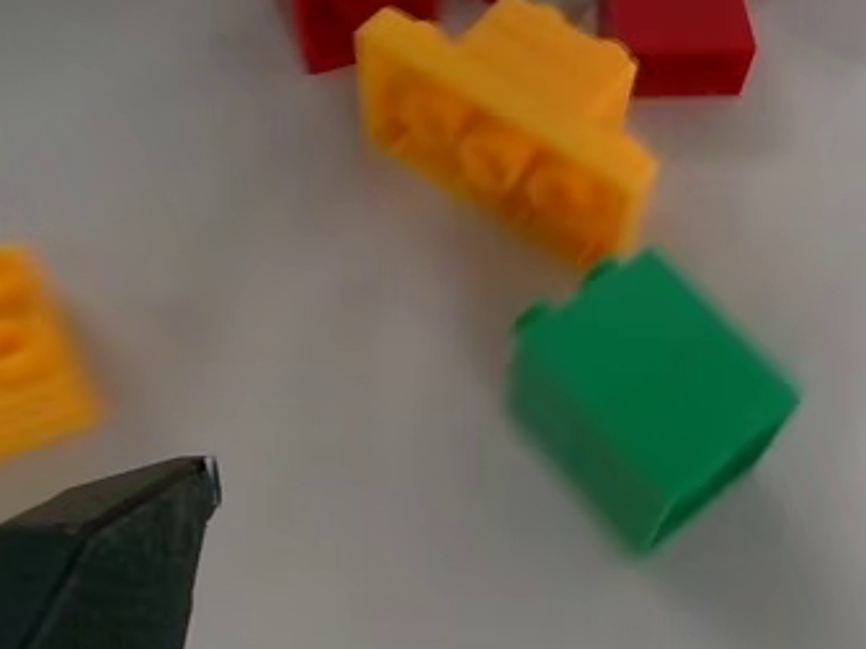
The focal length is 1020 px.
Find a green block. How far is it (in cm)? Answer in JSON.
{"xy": [643, 392], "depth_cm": 16.2}
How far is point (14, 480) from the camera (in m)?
0.18
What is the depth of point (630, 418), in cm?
16.0
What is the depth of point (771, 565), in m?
0.18
